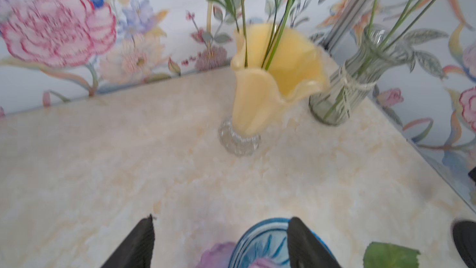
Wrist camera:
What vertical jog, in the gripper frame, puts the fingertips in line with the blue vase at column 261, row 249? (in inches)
Move the gripper 3.7 in down.
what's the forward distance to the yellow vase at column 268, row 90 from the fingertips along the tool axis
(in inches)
7.4 in.
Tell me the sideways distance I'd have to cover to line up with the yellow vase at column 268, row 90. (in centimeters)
5.8 cm to the right, approximately.
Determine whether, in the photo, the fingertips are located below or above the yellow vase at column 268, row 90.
In the photo, the fingertips are below the yellow vase at column 268, row 90.
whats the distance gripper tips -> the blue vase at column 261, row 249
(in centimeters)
The gap is 11.1 cm.
